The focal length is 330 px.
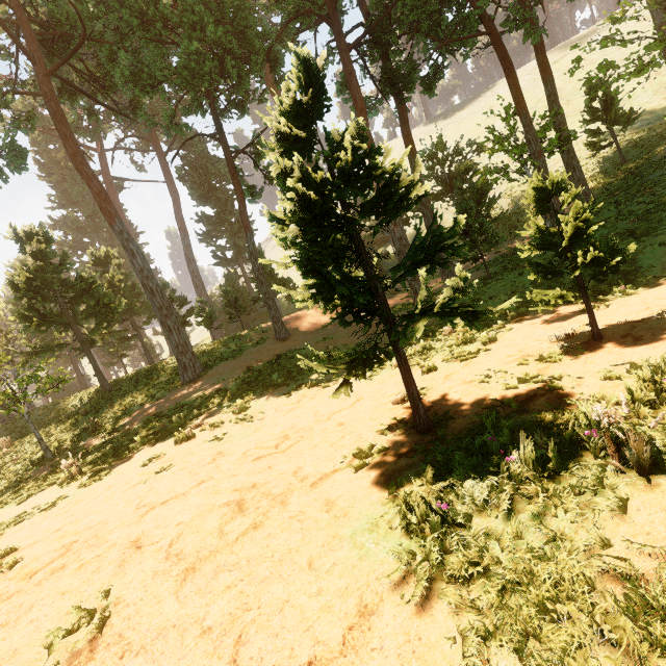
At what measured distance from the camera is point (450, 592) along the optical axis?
2906mm

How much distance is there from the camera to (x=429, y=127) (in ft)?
234

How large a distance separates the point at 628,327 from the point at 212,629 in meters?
8.94

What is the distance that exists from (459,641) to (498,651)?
0.90ft

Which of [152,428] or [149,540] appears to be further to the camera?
[152,428]

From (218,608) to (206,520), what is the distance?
1.57m

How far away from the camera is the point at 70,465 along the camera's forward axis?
12938mm

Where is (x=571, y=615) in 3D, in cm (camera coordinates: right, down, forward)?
(174, 206, 243)

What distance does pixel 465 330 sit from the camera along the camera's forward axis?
1144 centimetres

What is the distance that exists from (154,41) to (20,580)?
20.2 meters

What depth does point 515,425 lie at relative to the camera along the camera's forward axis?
5035 mm

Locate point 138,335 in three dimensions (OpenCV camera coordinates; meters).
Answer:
(-17.30, 0.23, 29.69)

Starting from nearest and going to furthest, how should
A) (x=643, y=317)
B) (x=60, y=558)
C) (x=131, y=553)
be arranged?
(x=131, y=553) → (x=60, y=558) → (x=643, y=317)

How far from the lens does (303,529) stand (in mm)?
4332

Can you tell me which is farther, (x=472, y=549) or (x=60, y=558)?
(x=60, y=558)

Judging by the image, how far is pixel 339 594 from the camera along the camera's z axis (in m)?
3.26

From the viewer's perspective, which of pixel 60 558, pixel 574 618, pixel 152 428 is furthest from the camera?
pixel 152 428

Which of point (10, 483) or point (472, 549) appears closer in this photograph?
point (472, 549)

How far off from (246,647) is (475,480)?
9.80 ft

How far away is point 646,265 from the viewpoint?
1026 centimetres

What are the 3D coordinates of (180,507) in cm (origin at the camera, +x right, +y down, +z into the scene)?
(-254, 291, 555)

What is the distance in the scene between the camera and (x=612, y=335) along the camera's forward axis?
699 centimetres

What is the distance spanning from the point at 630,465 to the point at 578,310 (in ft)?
24.8
